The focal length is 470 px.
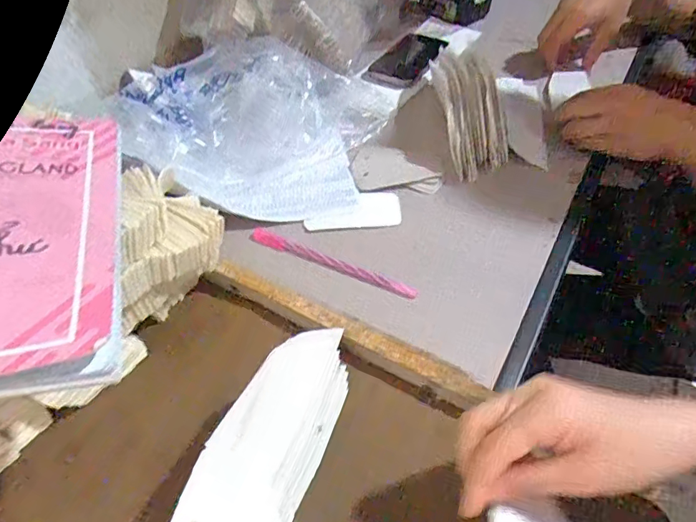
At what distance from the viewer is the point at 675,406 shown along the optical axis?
29.0cm

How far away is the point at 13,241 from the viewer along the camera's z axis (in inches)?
11.63

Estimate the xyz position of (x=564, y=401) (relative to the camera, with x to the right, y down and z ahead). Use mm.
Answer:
(125, 81, 269)

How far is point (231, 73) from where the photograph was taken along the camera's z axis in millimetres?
559

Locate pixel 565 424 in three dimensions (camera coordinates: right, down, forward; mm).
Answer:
(121, 91, 260)

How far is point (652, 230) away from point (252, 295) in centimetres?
47.8

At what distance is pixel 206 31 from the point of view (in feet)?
2.041

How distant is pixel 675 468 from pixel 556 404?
0.069 metres

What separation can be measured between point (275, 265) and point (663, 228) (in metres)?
0.459

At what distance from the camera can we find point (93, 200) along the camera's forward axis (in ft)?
1.111

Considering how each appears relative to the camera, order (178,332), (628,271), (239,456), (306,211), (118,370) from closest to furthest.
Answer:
(118,370), (239,456), (178,332), (306,211), (628,271)

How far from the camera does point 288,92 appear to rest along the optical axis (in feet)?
1.826

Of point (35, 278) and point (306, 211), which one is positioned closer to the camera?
point (35, 278)

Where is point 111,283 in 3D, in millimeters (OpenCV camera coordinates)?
(-145, 14, 286)

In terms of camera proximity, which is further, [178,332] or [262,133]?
[262,133]

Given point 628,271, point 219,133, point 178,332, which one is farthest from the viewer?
point 628,271

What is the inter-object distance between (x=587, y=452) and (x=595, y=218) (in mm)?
386

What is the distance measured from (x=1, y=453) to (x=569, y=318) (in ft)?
2.255

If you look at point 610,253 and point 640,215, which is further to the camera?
point 610,253

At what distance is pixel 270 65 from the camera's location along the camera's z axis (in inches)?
21.63

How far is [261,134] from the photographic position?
0.559 metres

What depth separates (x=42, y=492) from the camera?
36.4 centimetres

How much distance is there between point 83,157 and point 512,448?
1.219ft
